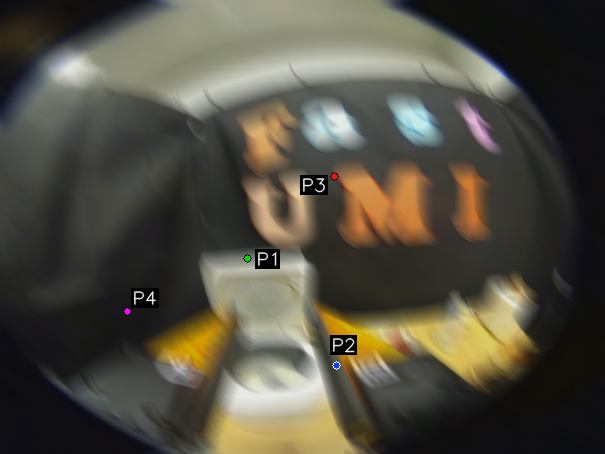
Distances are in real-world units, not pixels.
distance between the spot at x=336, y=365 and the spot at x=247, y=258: 994 millimeters
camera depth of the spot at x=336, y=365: 71 millimeters
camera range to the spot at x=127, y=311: 485 millimeters
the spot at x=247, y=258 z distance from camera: 1011 millimeters
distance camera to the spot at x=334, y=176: 810 millimeters
